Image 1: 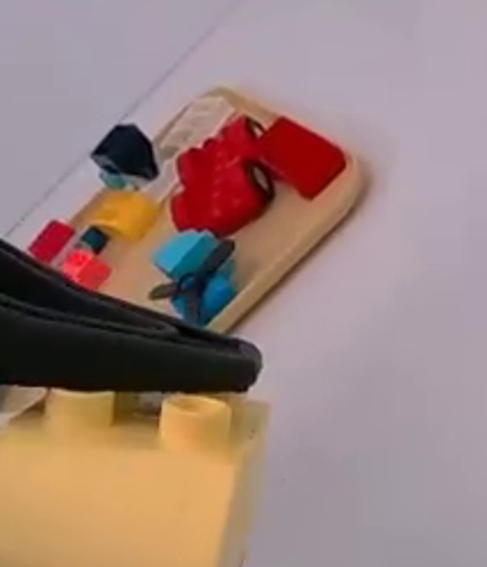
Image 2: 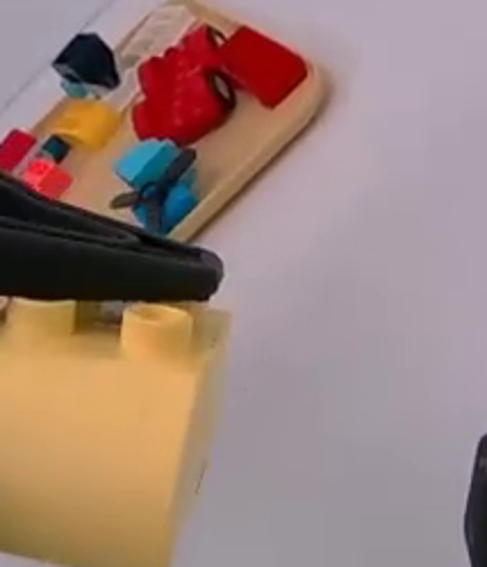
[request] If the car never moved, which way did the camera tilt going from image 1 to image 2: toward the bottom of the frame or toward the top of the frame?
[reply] toward the bottom of the frame
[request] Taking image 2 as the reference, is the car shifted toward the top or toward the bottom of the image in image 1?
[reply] toward the bottom
